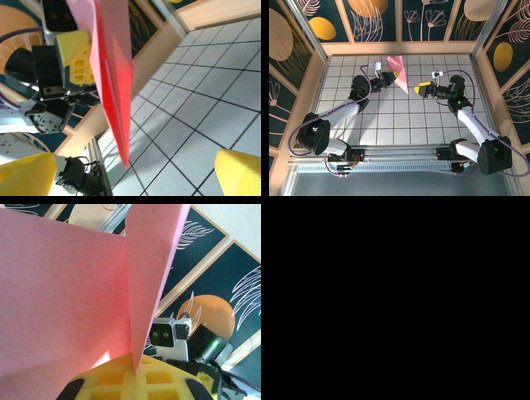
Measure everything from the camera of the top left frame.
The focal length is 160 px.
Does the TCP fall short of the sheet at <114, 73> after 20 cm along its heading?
no

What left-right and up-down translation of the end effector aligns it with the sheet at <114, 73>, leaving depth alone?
The in-plane displacement between the gripper axis and the sheet at <114, 73> amounts to 2 cm left and 3 cm up.

